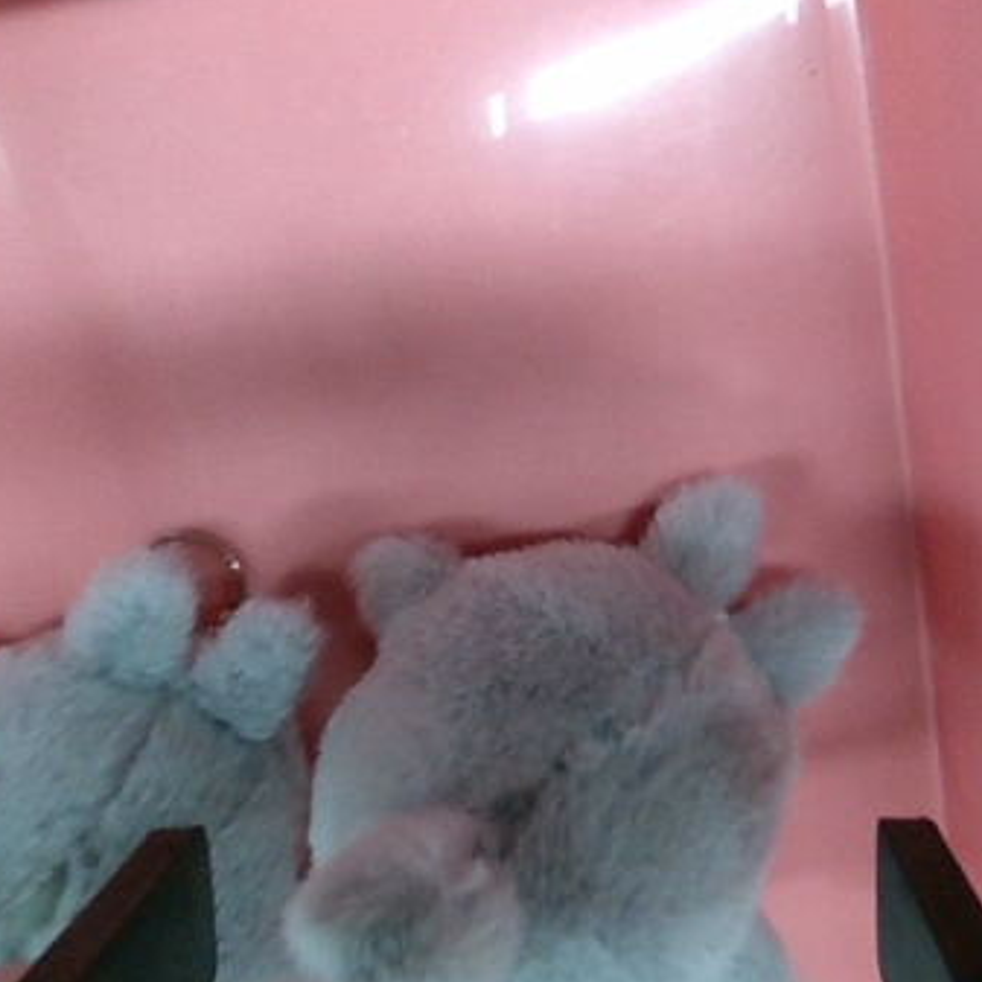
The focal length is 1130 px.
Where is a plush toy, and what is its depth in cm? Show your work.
Position in the image: (558, 761)
Edge pixels: (330, 722), (783, 802)
Apparent span = √((783 − 330)² + (802 − 722)²) = 460 px
Actual span ≈ 8.4 cm
Distance from the camera = focal length × actual span / apparent span = 1130 × 8.4 / 460 = 20.6 cm
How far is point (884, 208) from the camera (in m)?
0.222
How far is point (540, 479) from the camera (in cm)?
24.2
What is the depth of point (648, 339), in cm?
23.4
